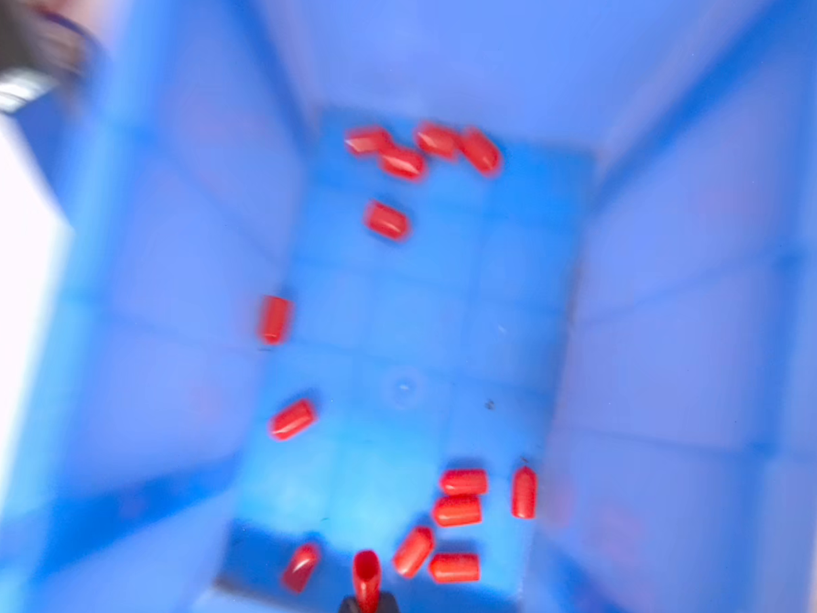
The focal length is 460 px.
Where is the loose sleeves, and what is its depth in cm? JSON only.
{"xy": [457, 509], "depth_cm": 18.6}
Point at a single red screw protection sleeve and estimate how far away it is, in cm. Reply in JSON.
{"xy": [366, 577], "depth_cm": 9.7}
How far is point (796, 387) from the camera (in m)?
0.082
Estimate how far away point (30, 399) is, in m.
0.097
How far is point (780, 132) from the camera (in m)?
0.095
